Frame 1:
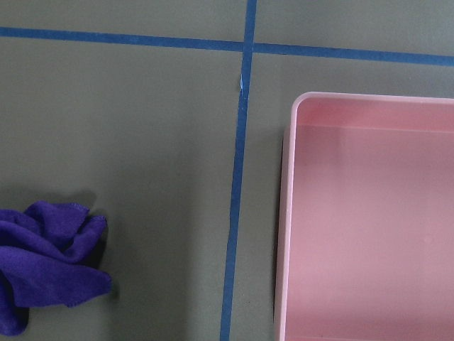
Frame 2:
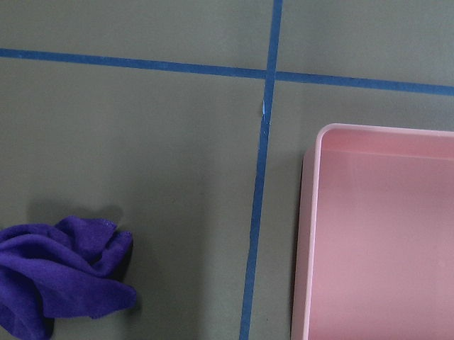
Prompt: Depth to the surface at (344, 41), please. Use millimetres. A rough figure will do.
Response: 375 millimetres

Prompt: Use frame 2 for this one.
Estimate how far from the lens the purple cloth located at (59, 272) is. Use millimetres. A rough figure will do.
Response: 309 millimetres

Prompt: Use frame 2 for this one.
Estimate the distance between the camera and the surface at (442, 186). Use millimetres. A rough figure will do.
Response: 357 millimetres

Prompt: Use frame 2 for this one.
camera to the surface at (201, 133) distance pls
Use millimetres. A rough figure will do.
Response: 376 millimetres

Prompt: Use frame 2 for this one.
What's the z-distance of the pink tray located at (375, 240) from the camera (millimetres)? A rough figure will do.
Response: 359 millimetres

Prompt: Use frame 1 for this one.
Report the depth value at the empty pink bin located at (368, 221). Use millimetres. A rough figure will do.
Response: 335 millimetres

